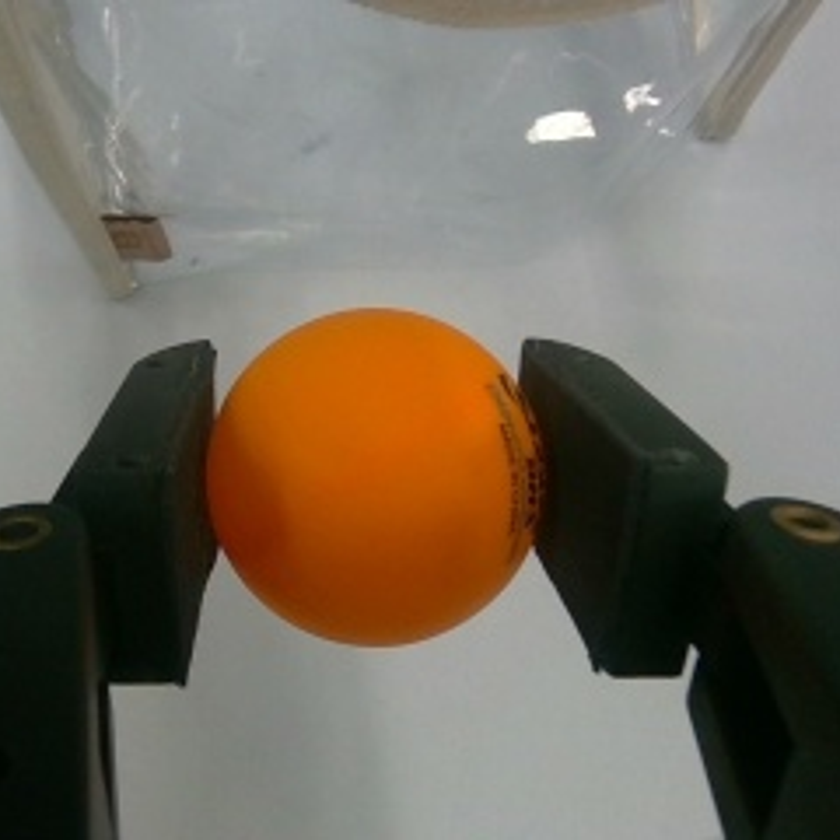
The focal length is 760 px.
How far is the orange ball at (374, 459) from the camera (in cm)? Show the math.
Real span ~ 4.1 cm
Edge pixels: (374, 309), (374, 642)
Apparent span = 642 - 309 = 333 px
Depth = focal length * real span / apparent span = 760 * 4.1 / 333 = 9.4 cm
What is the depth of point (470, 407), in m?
0.088
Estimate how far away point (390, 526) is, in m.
0.085
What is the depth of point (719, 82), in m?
0.260
